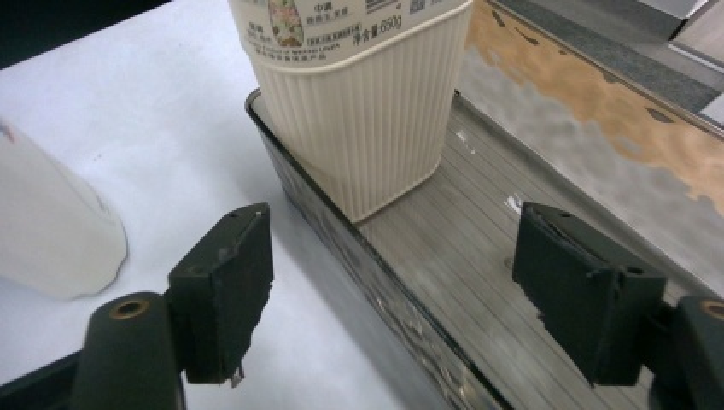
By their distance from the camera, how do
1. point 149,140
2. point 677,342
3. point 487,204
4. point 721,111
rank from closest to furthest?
1. point 677,342
2. point 487,204
3. point 149,140
4. point 721,111

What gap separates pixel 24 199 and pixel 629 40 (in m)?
1.637

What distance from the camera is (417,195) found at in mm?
235

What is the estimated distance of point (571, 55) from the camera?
0.628 ft

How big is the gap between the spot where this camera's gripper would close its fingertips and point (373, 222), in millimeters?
114

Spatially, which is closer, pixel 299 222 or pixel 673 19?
pixel 299 222

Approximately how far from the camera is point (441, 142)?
0.705ft

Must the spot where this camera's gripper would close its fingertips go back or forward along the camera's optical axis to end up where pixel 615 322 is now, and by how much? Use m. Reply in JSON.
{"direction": "back", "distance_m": 0.043}

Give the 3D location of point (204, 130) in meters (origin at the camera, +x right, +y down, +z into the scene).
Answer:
(-0.117, -0.055, 0.274)

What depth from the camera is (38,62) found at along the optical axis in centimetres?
32.5

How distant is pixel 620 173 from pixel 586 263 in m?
0.165

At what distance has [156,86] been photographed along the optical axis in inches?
11.91

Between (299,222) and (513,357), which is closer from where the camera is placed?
(513,357)

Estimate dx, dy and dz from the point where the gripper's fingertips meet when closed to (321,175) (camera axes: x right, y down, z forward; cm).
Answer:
(-2.8, -2.1, 6.5)

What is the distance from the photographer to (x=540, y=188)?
23.4 centimetres

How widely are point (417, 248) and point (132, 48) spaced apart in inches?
12.22

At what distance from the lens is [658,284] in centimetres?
6.7

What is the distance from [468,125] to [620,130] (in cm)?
9.5

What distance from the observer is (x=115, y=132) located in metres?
0.278

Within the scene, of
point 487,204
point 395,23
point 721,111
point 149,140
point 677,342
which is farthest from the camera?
point 721,111

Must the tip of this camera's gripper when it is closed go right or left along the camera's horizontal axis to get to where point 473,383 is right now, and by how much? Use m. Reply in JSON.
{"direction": "right", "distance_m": 0.026}

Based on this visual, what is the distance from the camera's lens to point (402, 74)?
14.9 cm

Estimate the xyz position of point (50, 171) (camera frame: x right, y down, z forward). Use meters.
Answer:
(-0.150, -0.016, 0.178)

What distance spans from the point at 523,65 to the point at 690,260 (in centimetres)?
14.0

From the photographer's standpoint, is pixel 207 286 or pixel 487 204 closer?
pixel 207 286

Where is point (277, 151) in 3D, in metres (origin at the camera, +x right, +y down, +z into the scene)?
(-0.038, -0.024, 0.169)

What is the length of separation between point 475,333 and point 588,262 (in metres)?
0.130
